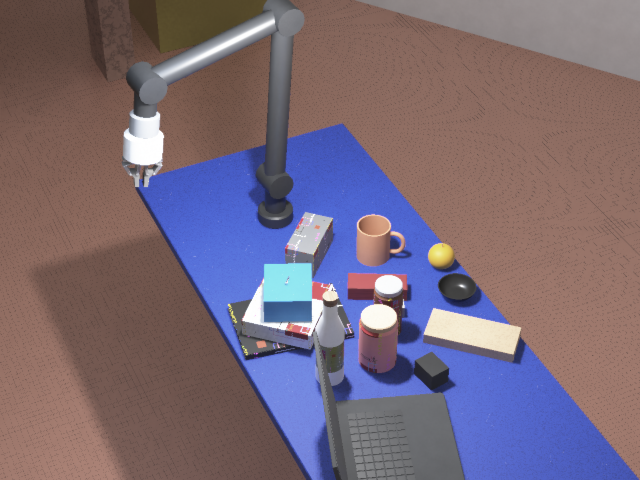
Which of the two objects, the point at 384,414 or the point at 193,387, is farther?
the point at 193,387

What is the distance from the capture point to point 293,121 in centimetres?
485.0

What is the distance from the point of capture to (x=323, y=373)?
248.7cm

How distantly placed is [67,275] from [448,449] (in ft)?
6.41

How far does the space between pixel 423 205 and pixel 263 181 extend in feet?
4.89

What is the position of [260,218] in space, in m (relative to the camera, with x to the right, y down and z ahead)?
(-0.143, -0.052, 3.132)

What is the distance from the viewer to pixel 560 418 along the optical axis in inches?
105.36

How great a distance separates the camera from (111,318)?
159.63 inches

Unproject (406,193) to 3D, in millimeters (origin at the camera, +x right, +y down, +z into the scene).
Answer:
(300, -161, 4525)

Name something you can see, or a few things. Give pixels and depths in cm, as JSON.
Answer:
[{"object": "box", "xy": [472, 335], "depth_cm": 282.1}, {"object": "bowl", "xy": [457, 287], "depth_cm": 297.0}]

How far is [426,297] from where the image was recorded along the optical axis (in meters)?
2.95

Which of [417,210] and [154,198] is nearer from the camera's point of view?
[154,198]

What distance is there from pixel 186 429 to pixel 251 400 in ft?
0.69

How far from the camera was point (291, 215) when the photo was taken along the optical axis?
123.39 inches

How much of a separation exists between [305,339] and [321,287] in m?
0.15

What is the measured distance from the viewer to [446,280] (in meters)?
2.97

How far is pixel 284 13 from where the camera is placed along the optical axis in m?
2.77

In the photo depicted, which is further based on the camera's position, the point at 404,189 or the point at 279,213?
the point at 404,189
